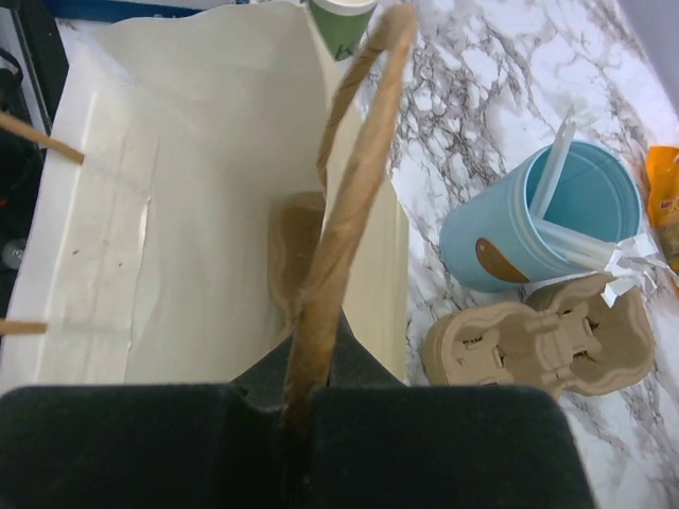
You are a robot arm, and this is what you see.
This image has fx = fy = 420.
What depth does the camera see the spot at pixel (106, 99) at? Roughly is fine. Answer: About 20cm from the camera.
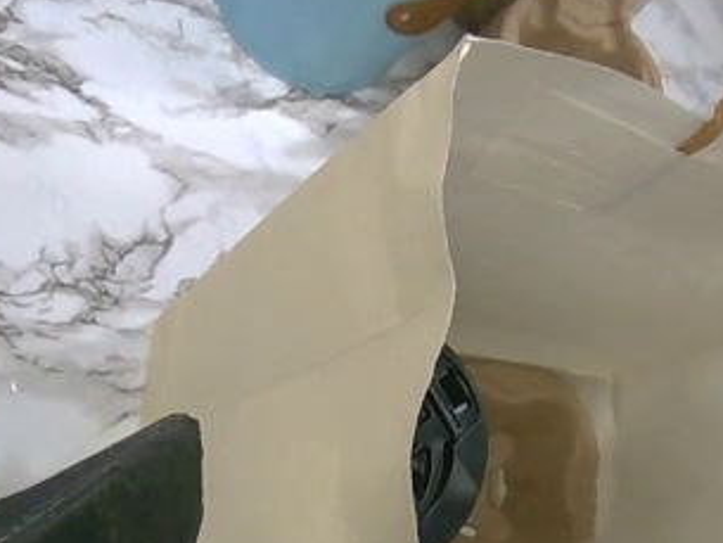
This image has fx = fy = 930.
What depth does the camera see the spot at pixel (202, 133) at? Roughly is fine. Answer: About 46cm from the camera.
